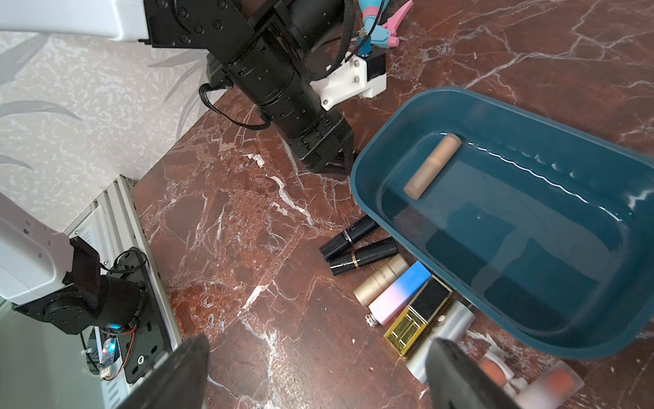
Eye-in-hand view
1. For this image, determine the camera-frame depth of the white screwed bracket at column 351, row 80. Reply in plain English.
In this image, the depth of the white screwed bracket at column 351, row 80 is roughly 0.326 metres.
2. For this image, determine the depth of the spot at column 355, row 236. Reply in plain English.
In this image, the depth of the spot at column 355, row 236 is roughly 0.344 metres.
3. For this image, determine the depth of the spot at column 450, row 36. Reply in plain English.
In this image, the depth of the spot at column 450, row 36 is roughly 0.434 metres.
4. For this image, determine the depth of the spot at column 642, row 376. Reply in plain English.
In this image, the depth of the spot at column 642, row 376 is roughly 0.236 metres.
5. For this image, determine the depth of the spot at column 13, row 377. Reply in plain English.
In this image, the depth of the spot at column 13, row 377 is roughly 0.486 metres.
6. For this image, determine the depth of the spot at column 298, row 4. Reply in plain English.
In this image, the depth of the spot at column 298, row 4 is roughly 0.234 metres.
